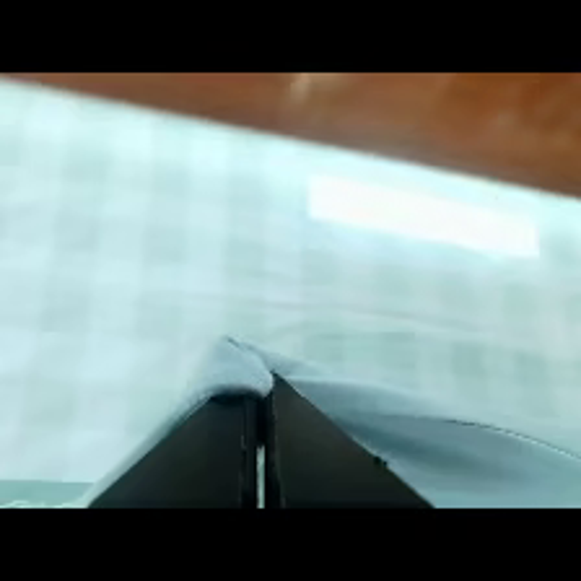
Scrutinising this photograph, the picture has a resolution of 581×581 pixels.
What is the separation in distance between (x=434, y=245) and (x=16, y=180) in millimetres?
424

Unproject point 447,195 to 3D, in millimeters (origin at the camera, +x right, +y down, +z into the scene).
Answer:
(202, -120, 712)

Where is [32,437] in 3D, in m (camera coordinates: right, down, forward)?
(-0.182, 0.104, 0.475)

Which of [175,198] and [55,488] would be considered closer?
[55,488]

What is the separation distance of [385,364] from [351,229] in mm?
148

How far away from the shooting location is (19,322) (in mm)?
507

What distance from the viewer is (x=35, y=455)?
1.540 feet

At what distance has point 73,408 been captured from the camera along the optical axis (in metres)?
0.492

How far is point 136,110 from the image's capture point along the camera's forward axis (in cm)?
63.0

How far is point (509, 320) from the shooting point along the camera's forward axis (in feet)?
2.187

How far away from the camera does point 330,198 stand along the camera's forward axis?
65.8cm

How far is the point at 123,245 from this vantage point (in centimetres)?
56.4

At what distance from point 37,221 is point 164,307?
5.28 inches

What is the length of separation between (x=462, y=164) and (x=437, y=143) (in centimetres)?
5.0

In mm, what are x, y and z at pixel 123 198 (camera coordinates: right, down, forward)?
(-138, -96, 582)

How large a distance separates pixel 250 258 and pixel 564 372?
35.6 centimetres

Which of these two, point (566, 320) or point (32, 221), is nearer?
point (32, 221)

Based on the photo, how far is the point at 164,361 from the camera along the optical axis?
532 millimetres

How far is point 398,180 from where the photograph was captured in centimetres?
69.9

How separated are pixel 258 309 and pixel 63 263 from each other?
0.583 ft
